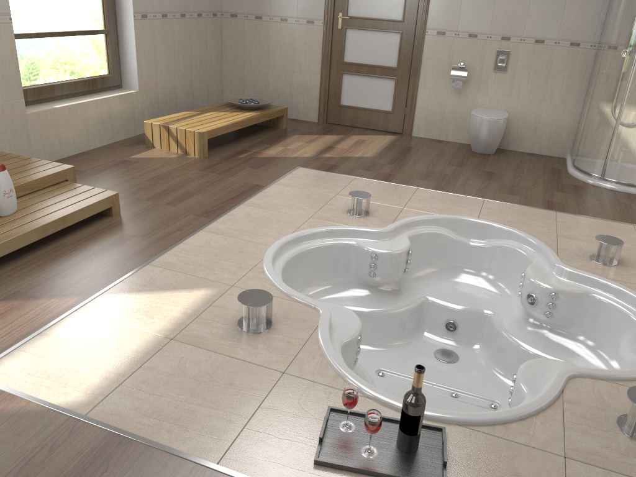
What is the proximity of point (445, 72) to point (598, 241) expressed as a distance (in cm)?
266

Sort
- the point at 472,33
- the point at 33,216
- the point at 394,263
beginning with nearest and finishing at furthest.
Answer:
the point at 33,216 → the point at 394,263 → the point at 472,33

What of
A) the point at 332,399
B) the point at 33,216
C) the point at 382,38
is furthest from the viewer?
the point at 382,38

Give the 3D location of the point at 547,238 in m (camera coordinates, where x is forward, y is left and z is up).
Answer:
(3.46, -1.44, 0.00)

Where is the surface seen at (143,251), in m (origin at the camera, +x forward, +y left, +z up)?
(2.96, 0.94, -0.07)

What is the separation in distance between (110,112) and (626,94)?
13.9 feet

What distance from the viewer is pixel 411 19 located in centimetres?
543

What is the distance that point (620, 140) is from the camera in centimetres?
440

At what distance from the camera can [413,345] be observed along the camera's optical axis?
11.2 ft

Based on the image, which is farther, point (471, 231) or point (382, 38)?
point (382, 38)

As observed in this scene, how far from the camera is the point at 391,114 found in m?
5.84

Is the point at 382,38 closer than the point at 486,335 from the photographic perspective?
No

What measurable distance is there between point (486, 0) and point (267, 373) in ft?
14.6

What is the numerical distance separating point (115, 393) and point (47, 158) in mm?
2925

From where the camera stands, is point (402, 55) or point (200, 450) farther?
point (402, 55)

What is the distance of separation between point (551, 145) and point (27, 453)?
5.11 m

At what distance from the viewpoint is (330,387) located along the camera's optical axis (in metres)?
2.03

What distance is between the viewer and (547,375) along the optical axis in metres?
2.25

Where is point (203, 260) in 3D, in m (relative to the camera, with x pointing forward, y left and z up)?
(2.90, 0.60, -0.12)

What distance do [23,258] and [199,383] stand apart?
4.58ft

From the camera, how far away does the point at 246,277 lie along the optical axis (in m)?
2.76

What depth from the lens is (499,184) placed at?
4.45 meters

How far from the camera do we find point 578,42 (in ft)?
16.3
